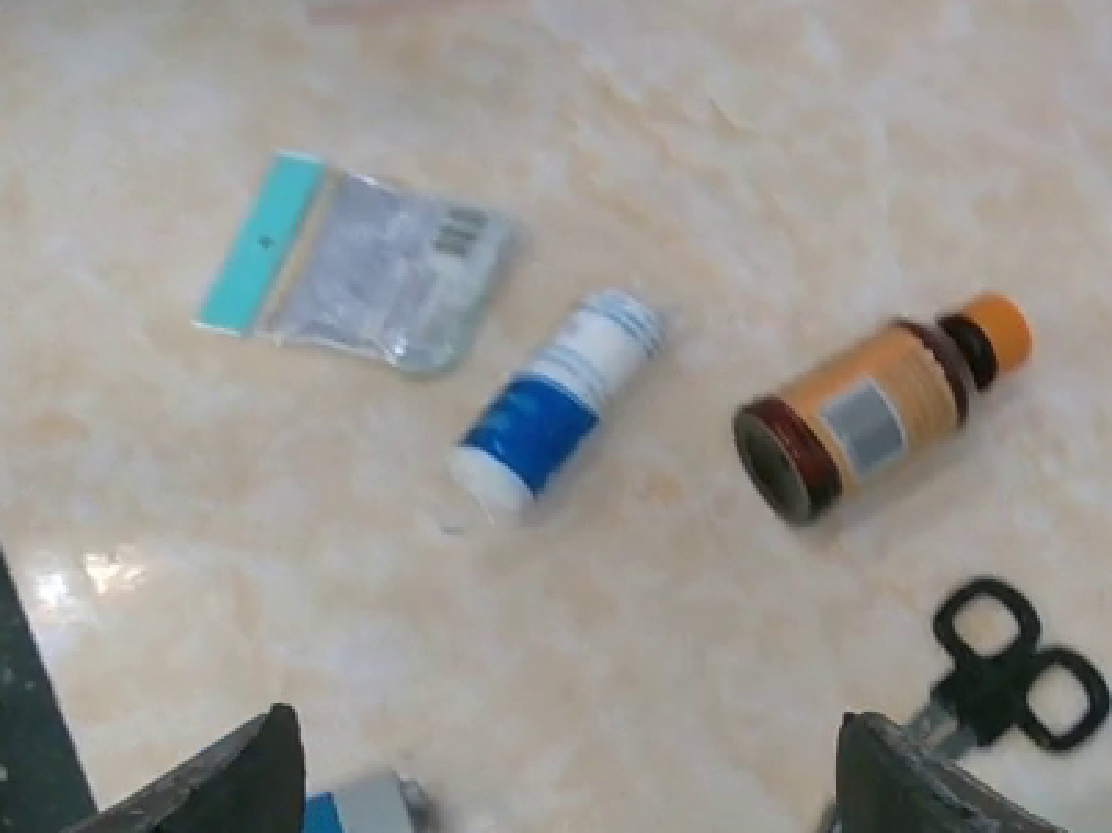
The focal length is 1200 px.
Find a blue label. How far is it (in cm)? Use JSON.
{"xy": [528, 431], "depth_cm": 38.3}
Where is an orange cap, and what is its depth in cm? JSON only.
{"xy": [991, 310], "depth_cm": 39.7}
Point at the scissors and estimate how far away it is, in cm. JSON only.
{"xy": [975, 707], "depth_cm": 38.0}
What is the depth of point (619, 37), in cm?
47.7
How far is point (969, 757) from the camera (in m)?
0.379
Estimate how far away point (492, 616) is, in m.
0.394
